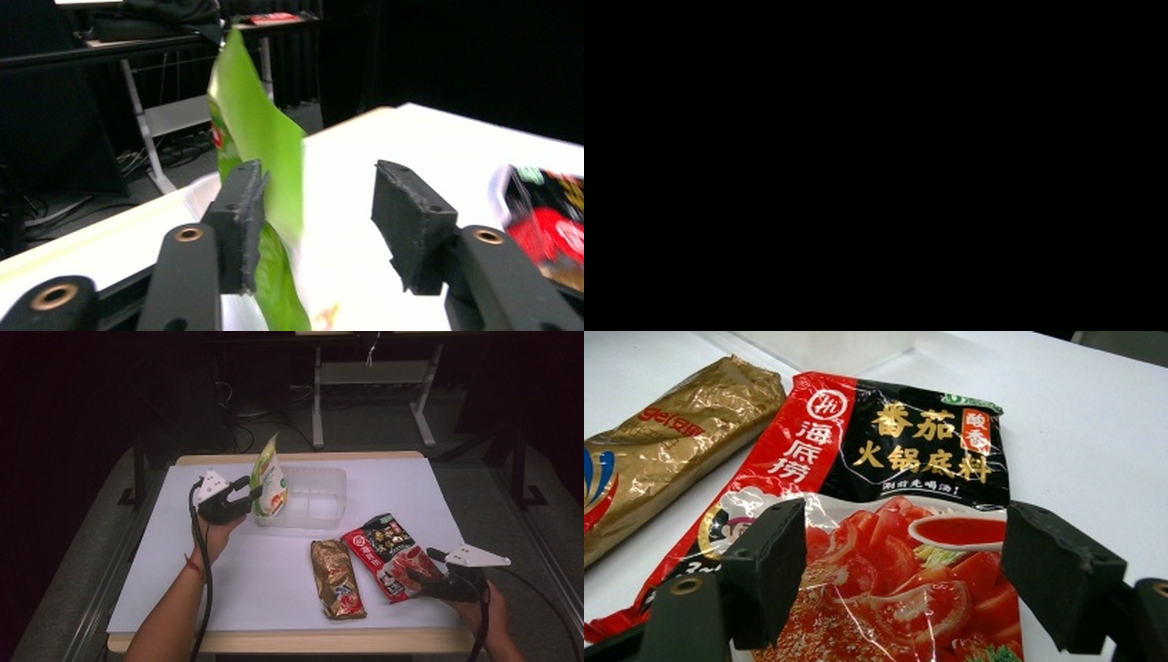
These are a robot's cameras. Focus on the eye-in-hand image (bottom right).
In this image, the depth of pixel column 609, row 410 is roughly 236 mm.
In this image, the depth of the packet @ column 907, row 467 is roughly 176 mm.
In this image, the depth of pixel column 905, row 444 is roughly 181 mm.
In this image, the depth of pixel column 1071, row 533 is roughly 76 mm.
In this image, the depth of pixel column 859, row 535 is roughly 143 mm.
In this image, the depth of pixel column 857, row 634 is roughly 100 mm.
